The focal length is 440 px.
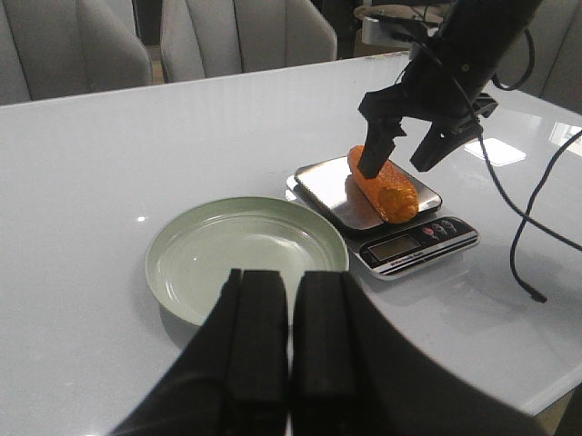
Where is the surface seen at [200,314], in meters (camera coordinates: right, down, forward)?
(-0.081, 0.104, 0.398)

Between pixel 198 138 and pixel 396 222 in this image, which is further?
pixel 198 138

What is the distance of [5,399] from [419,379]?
38.1 centimetres

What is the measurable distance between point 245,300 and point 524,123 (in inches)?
33.03

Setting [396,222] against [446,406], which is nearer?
[446,406]

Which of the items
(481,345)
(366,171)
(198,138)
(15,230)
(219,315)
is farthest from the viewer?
(198,138)

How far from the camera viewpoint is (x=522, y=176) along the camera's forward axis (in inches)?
25.62

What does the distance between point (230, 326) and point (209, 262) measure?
14.92 inches

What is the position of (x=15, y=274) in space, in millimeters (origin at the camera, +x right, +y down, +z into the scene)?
(-275, 77, 448)

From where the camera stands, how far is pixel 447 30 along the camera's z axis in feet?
1.204

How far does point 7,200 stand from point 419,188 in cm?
50.4

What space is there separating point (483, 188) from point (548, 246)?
12.5 centimetres

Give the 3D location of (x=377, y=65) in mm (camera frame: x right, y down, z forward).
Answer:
(201, -309, 1046)

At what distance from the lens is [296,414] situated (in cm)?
8.1

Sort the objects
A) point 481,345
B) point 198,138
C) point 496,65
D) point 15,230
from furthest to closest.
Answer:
1. point 198,138
2. point 15,230
3. point 481,345
4. point 496,65

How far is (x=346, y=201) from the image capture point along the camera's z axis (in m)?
0.509

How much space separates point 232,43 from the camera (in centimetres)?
121.9

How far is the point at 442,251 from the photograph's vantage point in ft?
1.536

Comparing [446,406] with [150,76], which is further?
[150,76]

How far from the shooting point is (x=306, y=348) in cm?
8.7

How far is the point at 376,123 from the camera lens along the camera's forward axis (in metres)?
0.408

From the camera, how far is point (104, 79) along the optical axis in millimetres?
1035

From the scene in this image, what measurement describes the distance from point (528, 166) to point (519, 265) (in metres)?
0.244
